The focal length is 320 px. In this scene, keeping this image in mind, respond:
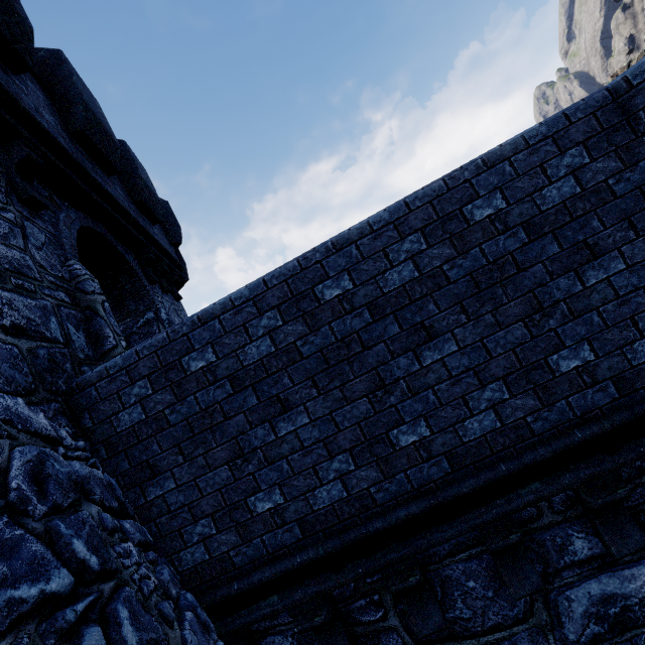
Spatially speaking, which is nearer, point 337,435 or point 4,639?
point 4,639

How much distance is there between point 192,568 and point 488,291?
385cm

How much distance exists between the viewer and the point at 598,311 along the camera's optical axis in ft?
9.00

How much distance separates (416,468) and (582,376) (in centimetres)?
162

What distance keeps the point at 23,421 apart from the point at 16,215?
3.16m

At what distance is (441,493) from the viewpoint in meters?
2.84

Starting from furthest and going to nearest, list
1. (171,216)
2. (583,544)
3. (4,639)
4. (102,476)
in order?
(171,216)
(583,544)
(102,476)
(4,639)

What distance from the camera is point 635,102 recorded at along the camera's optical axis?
106 inches

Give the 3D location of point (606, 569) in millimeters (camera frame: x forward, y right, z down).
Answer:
(3133, 2756, 2403)

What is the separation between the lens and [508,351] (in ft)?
9.28

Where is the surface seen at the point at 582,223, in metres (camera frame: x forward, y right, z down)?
(2.77, 2.23, -0.85)

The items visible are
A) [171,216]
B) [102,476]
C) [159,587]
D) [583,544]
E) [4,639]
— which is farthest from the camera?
[171,216]

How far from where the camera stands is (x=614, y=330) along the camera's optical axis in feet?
8.93

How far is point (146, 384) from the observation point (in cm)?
327

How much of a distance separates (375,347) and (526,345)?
1300 millimetres

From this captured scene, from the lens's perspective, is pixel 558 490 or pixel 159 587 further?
pixel 558 490

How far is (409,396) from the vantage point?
2.93 meters

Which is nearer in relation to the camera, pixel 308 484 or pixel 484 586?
pixel 308 484

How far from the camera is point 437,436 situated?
9.48ft

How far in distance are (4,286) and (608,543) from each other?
20.8 feet

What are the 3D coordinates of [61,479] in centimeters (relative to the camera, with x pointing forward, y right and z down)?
(212, -171, 103)

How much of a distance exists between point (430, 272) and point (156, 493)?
11.2 ft

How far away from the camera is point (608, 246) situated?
9.00ft
